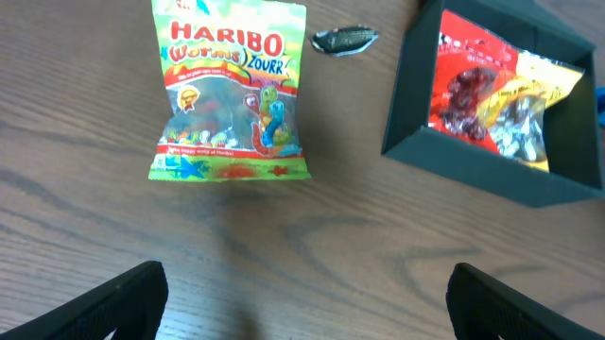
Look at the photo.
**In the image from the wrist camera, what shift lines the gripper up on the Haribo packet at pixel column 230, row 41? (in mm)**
To aim the arm at the Haribo packet at pixel column 230, row 41, jog it 70 mm left and 55 mm up.

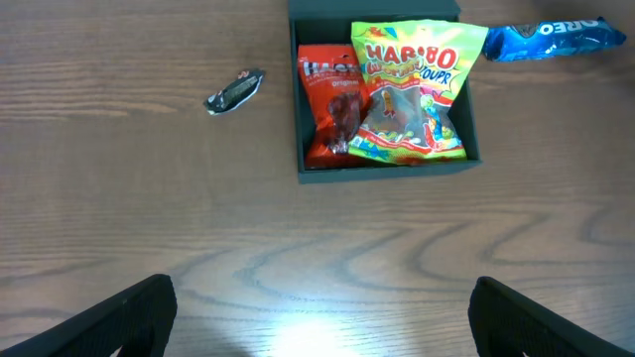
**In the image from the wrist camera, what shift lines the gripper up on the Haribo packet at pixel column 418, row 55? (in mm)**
To aim the arm at the Haribo packet at pixel column 418, row 55, jog it 107 mm right and 39 mm up.

